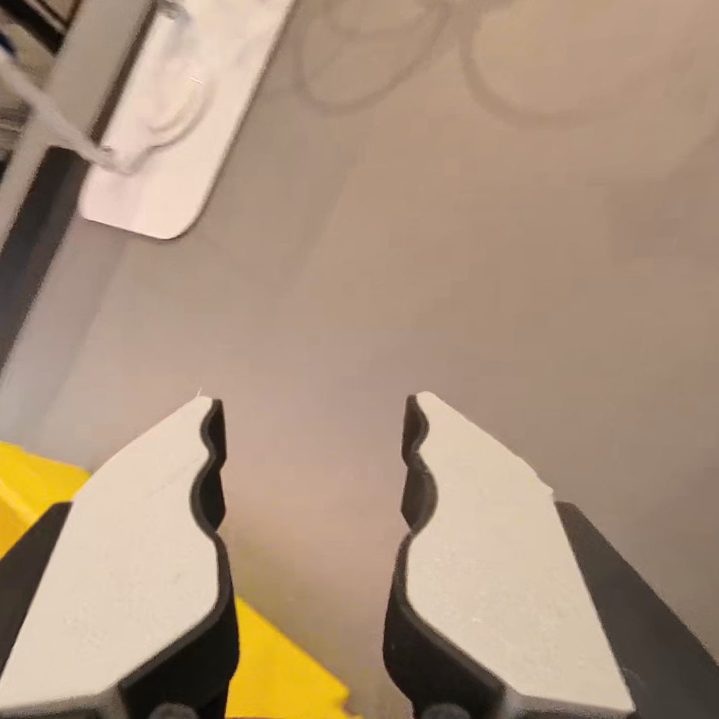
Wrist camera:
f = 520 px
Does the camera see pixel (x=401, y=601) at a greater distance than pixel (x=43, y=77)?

no

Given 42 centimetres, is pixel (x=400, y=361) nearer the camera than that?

yes

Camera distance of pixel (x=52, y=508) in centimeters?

8.2 centimetres

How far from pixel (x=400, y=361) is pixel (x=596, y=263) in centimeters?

9.7 centimetres

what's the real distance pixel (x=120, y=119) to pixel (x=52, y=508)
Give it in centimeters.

49.3 centimetres

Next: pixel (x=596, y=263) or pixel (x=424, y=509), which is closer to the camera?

pixel (x=424, y=509)

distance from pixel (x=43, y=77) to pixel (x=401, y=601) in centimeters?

294.5 centimetres

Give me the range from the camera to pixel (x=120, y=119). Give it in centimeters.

48.4 centimetres

